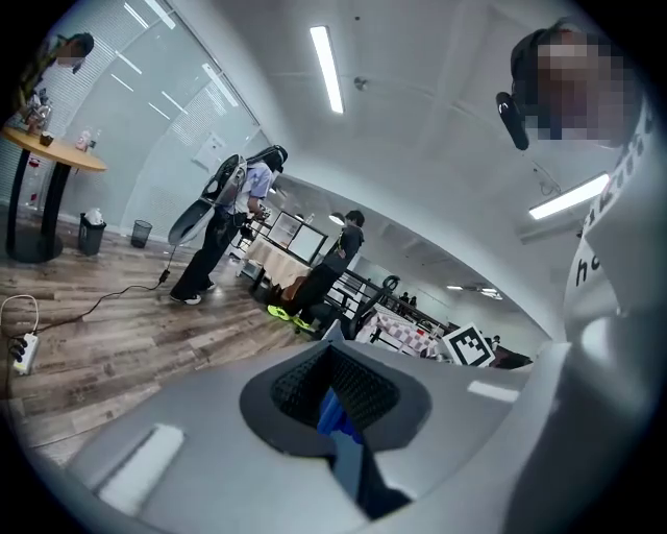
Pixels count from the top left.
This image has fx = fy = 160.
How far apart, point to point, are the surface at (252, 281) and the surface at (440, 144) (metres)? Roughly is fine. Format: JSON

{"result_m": 4.2}

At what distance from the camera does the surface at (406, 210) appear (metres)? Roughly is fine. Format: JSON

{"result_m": 2.6}

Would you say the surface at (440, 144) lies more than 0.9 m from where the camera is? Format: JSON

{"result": true}

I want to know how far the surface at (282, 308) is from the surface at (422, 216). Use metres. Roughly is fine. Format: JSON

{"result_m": 2.8}

